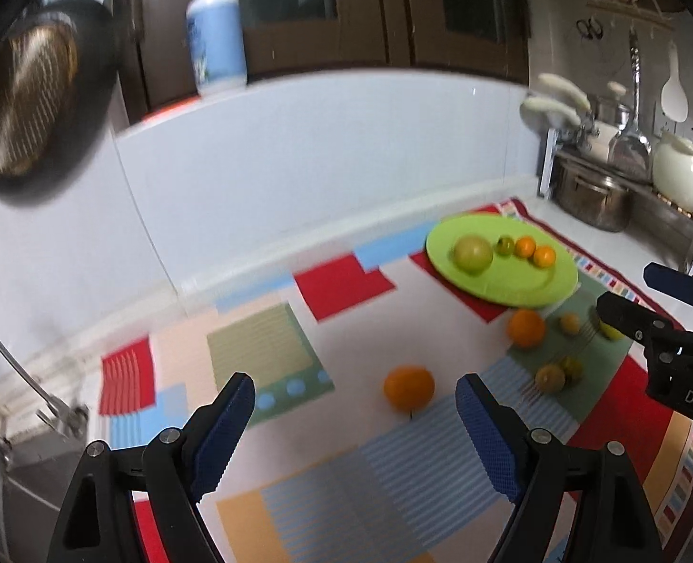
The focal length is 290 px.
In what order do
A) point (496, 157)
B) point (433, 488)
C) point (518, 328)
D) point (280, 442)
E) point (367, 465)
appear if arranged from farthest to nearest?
point (496, 157) → point (518, 328) → point (280, 442) → point (367, 465) → point (433, 488)

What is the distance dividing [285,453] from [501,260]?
0.35 m

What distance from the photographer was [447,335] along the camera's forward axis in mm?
281

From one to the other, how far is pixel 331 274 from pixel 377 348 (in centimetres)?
12.6

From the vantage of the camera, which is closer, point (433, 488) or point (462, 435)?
point (433, 488)

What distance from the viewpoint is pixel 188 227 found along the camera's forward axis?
0.29 m

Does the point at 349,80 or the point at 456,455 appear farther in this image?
the point at 349,80

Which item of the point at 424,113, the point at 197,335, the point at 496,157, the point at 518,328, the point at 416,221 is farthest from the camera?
the point at 496,157

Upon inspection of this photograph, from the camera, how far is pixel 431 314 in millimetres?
307

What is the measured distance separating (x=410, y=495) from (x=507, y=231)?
39.7 cm

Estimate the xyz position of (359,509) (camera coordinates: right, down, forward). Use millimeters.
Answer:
(8, 160, 161)

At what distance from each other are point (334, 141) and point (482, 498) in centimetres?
38.4

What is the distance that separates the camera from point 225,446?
7.7 cm

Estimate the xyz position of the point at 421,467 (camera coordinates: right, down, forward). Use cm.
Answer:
(5.5, 13.8, 18.1)

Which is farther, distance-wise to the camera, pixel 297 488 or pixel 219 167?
pixel 219 167

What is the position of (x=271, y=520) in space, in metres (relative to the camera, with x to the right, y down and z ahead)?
(-0.057, 0.173, 0.156)

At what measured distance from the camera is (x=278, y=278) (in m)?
0.36

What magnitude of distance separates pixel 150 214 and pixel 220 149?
105 millimetres

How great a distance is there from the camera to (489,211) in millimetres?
452

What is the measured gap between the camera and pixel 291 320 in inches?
12.66

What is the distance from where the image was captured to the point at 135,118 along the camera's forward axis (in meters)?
0.24

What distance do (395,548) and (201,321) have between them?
1.036 ft

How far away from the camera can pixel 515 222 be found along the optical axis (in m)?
0.41
